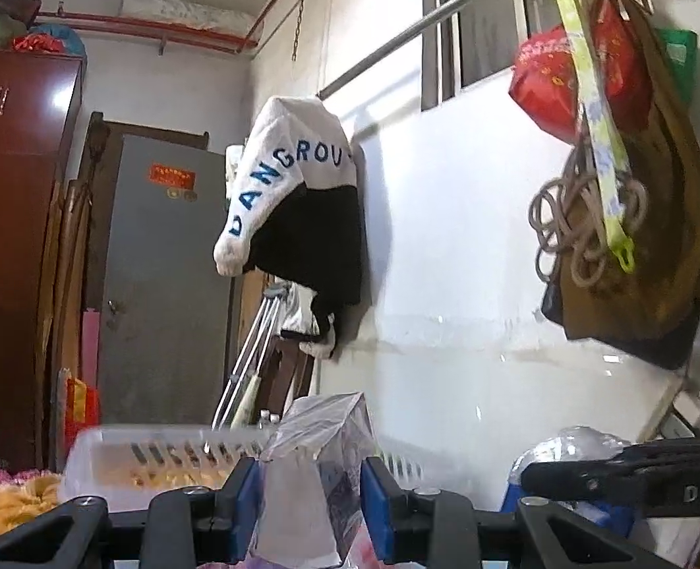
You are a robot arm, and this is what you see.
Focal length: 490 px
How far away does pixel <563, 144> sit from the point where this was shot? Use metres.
~0.947m
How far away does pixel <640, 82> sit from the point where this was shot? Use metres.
~0.642m
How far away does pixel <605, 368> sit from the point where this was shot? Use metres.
~0.794m
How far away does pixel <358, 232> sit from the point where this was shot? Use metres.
~1.593m
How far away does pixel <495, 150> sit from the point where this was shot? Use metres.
~1.125m
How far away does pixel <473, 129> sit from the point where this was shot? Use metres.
~1.202m
